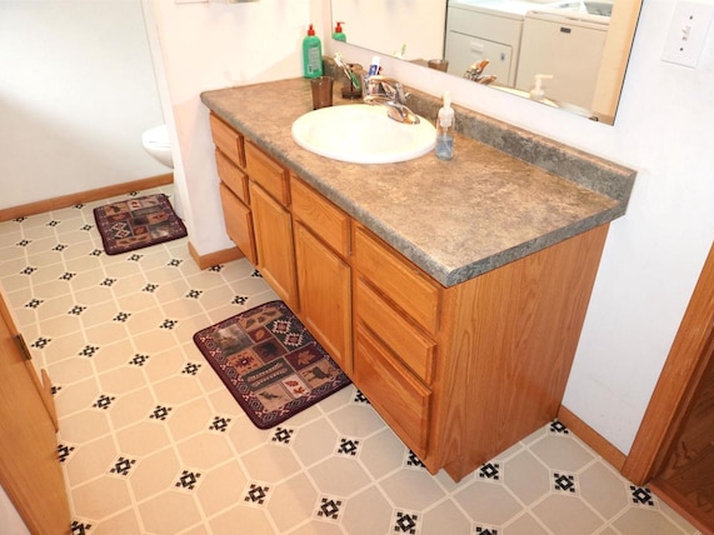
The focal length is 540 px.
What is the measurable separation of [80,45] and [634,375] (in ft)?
9.75

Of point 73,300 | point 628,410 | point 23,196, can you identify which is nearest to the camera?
point 628,410

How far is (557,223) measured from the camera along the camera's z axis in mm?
1238

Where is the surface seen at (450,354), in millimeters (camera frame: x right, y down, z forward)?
(215, 199, 1234)

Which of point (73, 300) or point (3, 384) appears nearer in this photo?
point (3, 384)

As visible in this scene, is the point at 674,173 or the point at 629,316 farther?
the point at 629,316

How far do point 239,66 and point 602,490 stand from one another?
2.00 metres

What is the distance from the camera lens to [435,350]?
125 centimetres

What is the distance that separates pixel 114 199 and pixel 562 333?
272 centimetres

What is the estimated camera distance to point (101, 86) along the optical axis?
2992 millimetres

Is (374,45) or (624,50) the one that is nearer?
(624,50)

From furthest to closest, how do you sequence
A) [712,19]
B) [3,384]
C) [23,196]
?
[23,196]
[3,384]
[712,19]

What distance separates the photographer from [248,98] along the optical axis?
2.12 m

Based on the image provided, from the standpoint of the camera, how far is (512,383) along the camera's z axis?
4.88 ft

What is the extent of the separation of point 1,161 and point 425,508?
279 centimetres

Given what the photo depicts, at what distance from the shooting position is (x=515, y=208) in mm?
1301

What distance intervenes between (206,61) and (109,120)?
1.25 meters

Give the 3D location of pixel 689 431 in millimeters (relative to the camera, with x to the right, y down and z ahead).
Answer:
(1096, 542, 1755)

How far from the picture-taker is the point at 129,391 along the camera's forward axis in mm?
1951

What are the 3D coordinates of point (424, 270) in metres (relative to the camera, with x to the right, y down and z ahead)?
(0.15, 0.01, 1.16)

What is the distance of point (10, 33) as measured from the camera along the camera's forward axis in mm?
2673

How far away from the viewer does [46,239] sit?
287 centimetres

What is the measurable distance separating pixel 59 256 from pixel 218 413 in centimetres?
144
